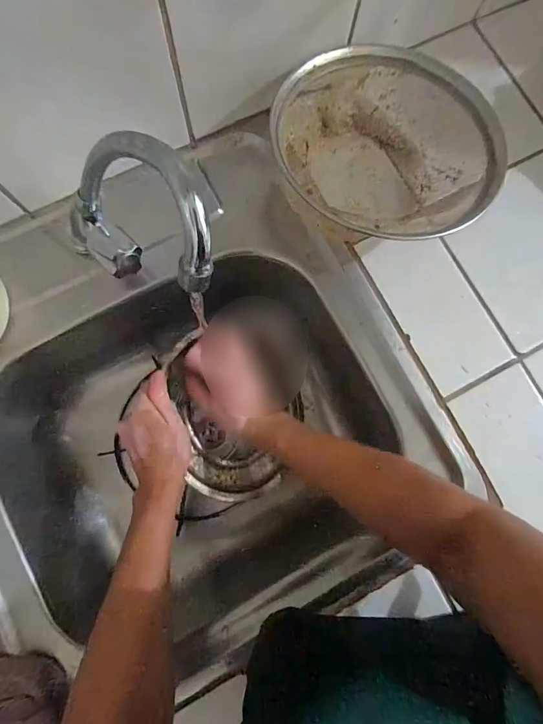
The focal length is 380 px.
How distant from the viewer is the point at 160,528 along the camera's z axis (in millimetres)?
344

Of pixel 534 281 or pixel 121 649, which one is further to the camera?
pixel 534 281

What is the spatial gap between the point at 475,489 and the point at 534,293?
0.24 m

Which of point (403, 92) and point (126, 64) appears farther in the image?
point (403, 92)

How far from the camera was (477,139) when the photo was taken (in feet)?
1.33

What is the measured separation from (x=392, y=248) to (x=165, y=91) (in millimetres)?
298

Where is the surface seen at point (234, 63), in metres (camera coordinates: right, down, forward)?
(-0.039, -0.317, 0.398)

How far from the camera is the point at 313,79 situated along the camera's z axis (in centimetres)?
41.1

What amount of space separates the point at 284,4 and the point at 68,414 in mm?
515

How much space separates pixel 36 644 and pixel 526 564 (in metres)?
0.43

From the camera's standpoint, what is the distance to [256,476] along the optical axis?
0.48m

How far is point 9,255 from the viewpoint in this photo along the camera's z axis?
424 millimetres

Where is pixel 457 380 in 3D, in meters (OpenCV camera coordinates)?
(0.204, 0.020, 0.412)

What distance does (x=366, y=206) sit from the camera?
1.430 feet

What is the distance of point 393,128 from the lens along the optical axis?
44.3 centimetres

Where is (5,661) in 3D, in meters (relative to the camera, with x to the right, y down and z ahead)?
(-0.242, 0.273, 0.342)

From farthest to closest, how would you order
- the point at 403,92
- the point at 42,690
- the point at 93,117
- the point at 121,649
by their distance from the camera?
the point at 403,92 > the point at 93,117 > the point at 42,690 > the point at 121,649

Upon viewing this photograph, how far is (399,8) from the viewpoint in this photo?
1.378 feet

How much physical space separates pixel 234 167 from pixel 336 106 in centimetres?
13.8

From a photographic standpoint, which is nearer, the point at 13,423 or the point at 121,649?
the point at 121,649

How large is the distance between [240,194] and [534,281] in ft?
1.18

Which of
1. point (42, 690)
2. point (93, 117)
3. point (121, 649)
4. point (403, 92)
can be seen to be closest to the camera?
point (121, 649)

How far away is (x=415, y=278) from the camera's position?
16.80 inches
